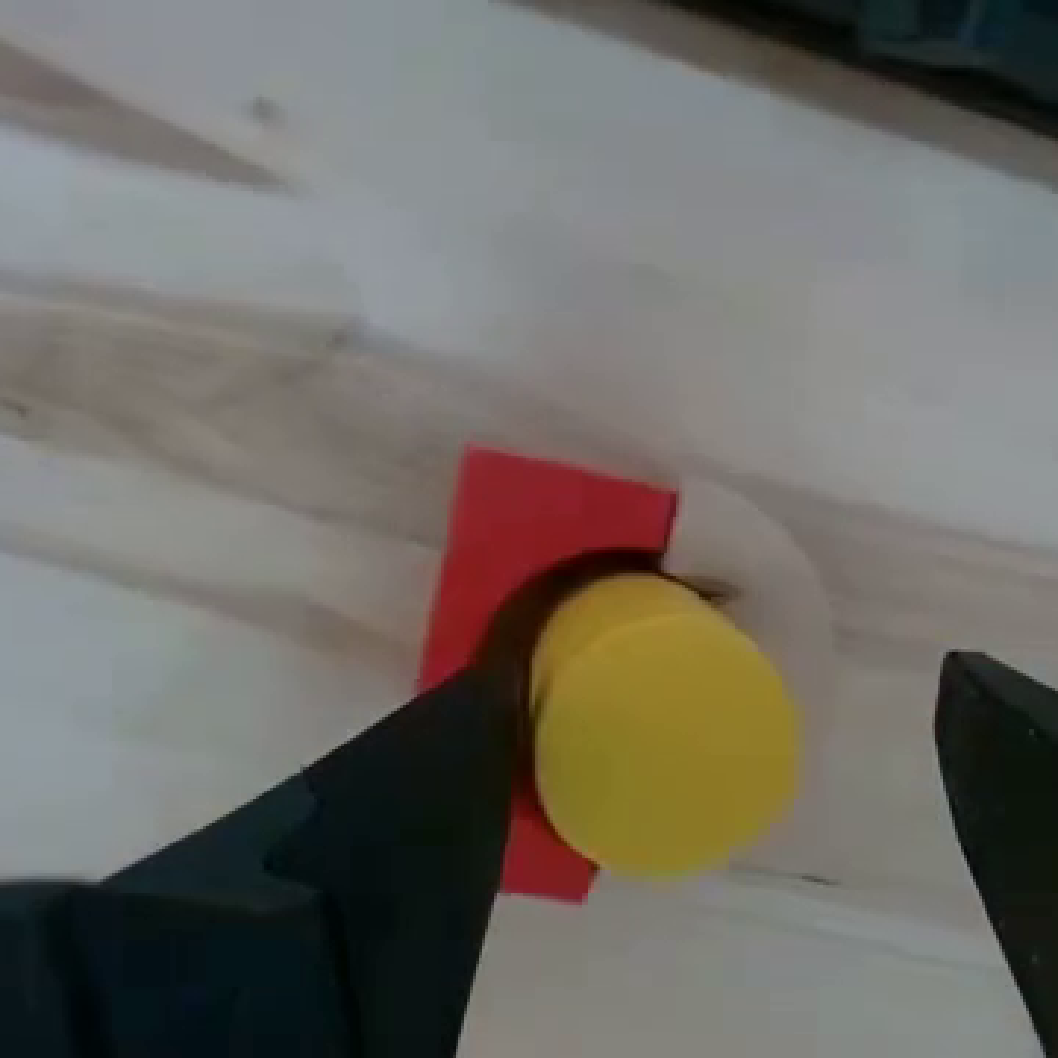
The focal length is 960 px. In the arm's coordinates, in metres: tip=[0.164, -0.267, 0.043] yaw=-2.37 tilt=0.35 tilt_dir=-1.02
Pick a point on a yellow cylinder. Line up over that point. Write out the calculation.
Yellow cylinder: pixel (659, 724)
Where the gripper would land: (731, 696)
Error right in the image ≈ -0.008 m
Error up in the image ≈ -0.002 m
Image right, in the arm's axes = (cos(yaw), sin(yaw)) = (cos(-2.37), sin(-2.37)) = (-0.717, -0.697)
Image up, in the arm's axes = (-sin(yaw), cos(yaw)) = (0.697, -0.717)
Move = error right * image right + error up * image up = -0.008 * (-0.717, -0.697) + (-0.002) * (0.697, -0.717) = (0.004, 0.007) m
Target = tip + move = (0.164, -0.267) + (0.004, 0.007) = (0.168, -0.260) m
Distance to move = sqrt(0.004^2 + 0.007^2) = 0.008 m
Already lined up (within 0.02 m)? 0.008 < 0.02, so yes
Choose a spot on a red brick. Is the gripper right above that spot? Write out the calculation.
Red brick: pixel (527, 592)
Where the gripper would land: (731, 696)
Error right in the image ≈ -0.024 m
Error up in the image ≈ 0.010 m
Image right, in the arm's axes = (cos(yaw), sin(yaw)) = (cos(-2.37), sin(-2.37)) = (-0.717, -0.697)
Image up, in the arm's axes = (-sin(yaw), cos(yaw)) = (0.697, -0.717)
Move = error right * image right + error up * image up = -0.024 * (-0.717, -0.697) + 0.010 * (0.697, -0.717) = (0.024, 0.010) m
Target = tip + move = (0.164, -0.267) + (0.024, 0.010) = (0.188, -0.257) m
Distance to move = sqrt(0.024^2 + 0.010^2) = 0.026 m
Lined up (within 0.02 m)? 0.026 >= 0.02, so no
